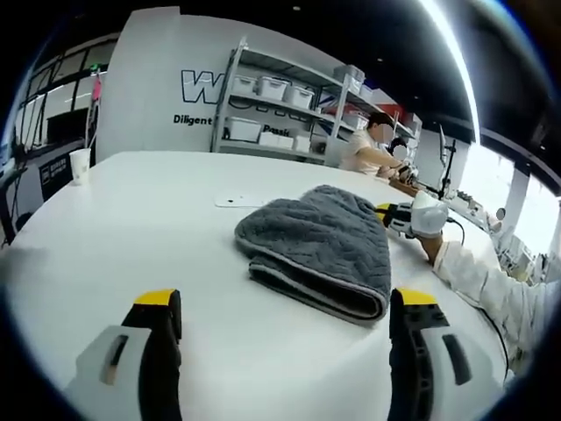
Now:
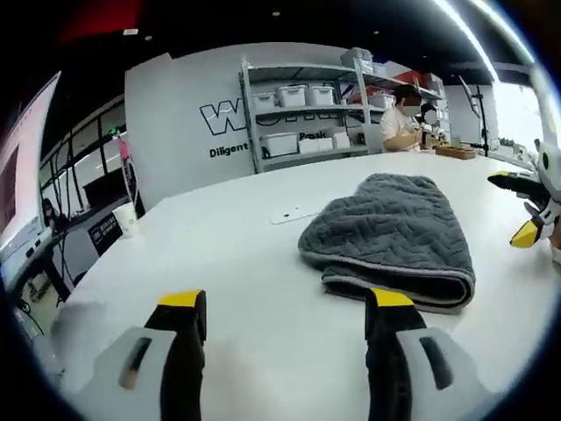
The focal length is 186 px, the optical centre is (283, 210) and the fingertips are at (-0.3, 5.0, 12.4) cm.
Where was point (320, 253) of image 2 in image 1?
[252, 242]
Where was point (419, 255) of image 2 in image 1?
[341, 268]
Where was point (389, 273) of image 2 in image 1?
[310, 275]
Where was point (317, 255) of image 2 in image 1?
[250, 244]
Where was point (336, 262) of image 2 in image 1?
[265, 255]
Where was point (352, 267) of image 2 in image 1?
[278, 262]
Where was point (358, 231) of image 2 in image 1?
[291, 233]
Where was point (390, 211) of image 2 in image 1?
[326, 223]
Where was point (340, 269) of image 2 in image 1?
[267, 261]
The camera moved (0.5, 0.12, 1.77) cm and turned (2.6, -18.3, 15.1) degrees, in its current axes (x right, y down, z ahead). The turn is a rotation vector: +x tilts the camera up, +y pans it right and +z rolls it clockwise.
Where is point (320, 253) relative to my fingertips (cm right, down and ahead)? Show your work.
In image 1: (252, 242)
Lens distortion: small
With the camera's turn undone = (252, 242) rotated by (-2.6, 18.3, -15.1) degrees = (322, 250)
Shift in y = 250 - 253 = -3 px, too small to triangulate
Depth ≈ 19.1 cm
Right of the camera = (x - centre x) · depth / focal length = (320 - 283) · 19.1 / 186 = 3.8 cm
Down from the camera = (y - centre y) · depth / focal length = (253 - 210) · 19.1 / 186 = 4.4 cm
Offset = (right, down, depth) - fingertips = (3.8, 4.4, 19.1) - (-0.3, 5.0, 12.4) = (4.1, -0.6, 6.7) cm
Would closing now pinch that exact spot? no
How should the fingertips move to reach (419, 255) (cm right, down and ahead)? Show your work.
In image 1: (341, 268)
Lens distortion: too large to triangulate
Depth ≈ 13.6 cm
Right of the camera ≈ 12.7 cm
Down from the camera ≈ 4.2 cm
Offset = (right, down, depth) - fingertips = (12.7, 4.2, 13.6) - (-0.3, 5.0, 12.4) = (13.0, -0.8, 1.2) cm
Would closing now pinch that exact spot? no
